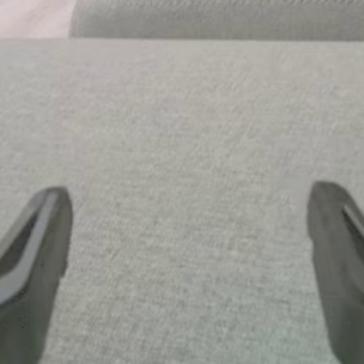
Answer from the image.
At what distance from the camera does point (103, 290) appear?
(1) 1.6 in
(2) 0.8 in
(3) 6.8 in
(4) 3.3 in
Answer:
3
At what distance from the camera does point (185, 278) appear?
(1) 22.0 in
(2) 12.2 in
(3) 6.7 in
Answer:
3
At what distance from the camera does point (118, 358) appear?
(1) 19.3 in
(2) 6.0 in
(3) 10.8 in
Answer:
2
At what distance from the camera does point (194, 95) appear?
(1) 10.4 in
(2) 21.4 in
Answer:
1
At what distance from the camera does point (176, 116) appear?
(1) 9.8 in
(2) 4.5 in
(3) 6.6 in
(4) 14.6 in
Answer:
1
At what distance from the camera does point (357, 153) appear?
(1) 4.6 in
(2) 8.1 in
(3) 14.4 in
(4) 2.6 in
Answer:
2
